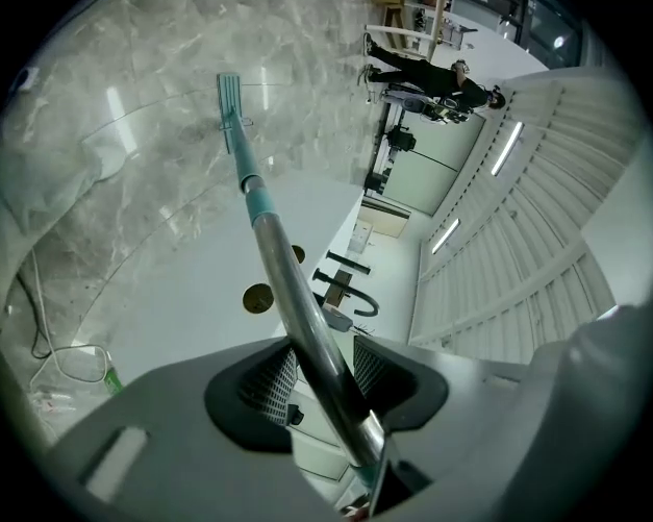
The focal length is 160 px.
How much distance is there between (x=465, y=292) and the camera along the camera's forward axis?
244.4 cm

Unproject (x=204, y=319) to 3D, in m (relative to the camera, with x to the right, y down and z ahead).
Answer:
(-0.390, 0.187, 0.411)

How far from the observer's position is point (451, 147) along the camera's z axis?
123.43 inches

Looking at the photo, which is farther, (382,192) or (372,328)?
(382,192)

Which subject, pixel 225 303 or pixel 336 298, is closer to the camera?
pixel 225 303

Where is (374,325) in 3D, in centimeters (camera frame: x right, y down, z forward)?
(119.2, 160.8, 365.2)

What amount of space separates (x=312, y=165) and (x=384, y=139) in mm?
3886

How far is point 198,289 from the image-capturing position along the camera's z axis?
0.464m

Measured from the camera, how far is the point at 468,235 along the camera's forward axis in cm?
275.9

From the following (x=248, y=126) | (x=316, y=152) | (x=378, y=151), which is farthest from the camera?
(x=378, y=151)

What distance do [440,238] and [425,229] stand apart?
769mm

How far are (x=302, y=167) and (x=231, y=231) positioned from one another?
0.869 meters

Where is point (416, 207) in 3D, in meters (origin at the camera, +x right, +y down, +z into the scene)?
(3.141, -1.870, 4.939)

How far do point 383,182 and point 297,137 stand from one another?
15.413ft

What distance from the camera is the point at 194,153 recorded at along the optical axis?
0.417 m

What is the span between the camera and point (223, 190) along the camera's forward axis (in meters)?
0.628

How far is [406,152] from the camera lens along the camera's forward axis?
150.18 inches

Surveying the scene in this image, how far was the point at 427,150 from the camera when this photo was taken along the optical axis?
3523 mm

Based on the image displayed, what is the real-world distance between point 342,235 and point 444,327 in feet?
9.540

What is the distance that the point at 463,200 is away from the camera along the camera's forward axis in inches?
137.88

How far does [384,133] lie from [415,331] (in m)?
5.337

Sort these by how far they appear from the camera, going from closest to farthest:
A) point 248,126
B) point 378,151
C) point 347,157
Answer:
point 248,126 → point 347,157 → point 378,151

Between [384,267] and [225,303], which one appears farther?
[384,267]
